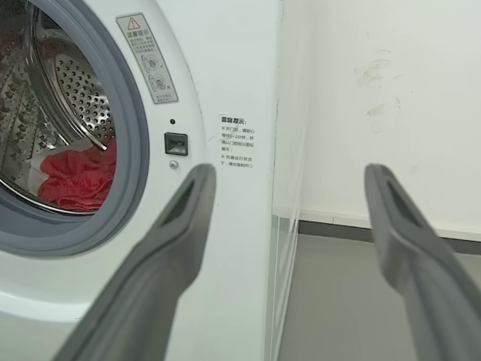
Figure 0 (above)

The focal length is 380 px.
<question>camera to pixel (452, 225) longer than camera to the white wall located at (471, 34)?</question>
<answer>yes</answer>
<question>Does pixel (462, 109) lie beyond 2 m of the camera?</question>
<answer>no</answer>
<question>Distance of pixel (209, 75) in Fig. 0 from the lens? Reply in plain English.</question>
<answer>It's 0.324 m away.</answer>
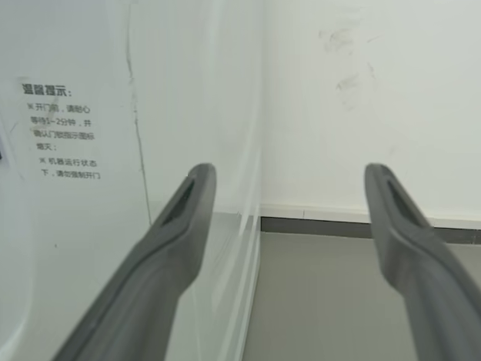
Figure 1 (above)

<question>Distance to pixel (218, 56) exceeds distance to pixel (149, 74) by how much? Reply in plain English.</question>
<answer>About 0.144 m.</answer>
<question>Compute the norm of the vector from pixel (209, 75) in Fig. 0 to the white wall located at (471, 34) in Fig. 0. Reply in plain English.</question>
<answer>Estimated: 0.755 m.</answer>
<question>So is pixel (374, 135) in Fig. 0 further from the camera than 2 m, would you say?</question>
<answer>no</answer>
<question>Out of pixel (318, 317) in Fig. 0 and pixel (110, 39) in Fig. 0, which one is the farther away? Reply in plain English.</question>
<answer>That's pixel (318, 317) in Fig. 0.</answer>
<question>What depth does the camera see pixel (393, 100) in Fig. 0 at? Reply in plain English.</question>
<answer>Looks like 0.897 m.</answer>
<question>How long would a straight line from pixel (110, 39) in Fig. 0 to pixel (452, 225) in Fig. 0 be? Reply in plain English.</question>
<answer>Around 0.970 m.</answer>
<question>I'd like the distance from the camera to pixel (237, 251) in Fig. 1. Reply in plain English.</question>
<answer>0.530 m.</answer>
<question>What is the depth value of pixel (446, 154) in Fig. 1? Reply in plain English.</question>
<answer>The camera is 0.793 m from pixel (446, 154) in Fig. 1.</answer>
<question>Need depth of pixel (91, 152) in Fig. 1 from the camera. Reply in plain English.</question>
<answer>It's 0.190 m away.</answer>
